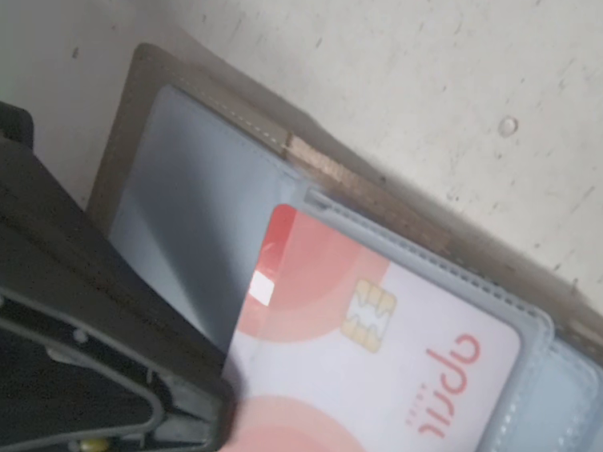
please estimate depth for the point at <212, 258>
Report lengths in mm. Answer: Roughly 131 mm from the viewpoint.
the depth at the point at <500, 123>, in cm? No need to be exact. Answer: Estimated at 9 cm.
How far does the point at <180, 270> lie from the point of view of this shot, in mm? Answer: About 138 mm.
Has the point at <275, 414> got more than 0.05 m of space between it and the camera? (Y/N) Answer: Y
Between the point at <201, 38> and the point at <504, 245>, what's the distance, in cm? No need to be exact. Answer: It's about 9 cm.
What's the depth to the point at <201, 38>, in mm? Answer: Estimated at 145 mm.
